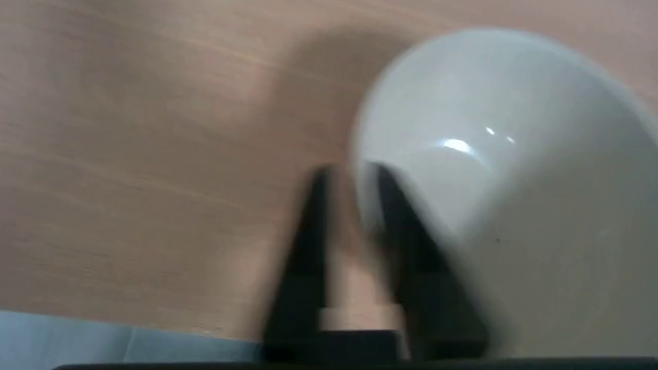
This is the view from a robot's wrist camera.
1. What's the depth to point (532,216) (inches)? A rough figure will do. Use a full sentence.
The depth of point (532,216) is 6 in.
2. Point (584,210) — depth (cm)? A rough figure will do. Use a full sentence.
The range from the camera to point (584,210) is 15 cm.
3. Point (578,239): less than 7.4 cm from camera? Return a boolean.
false
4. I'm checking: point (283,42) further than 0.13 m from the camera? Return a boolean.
true
